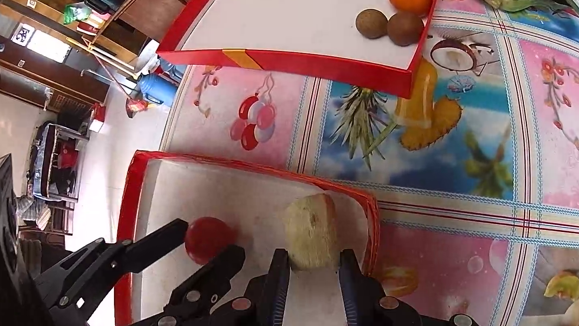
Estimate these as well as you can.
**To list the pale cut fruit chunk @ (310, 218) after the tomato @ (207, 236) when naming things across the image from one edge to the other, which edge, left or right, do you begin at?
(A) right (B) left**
(B) left

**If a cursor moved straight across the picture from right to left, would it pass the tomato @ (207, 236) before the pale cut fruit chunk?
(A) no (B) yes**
(A) no

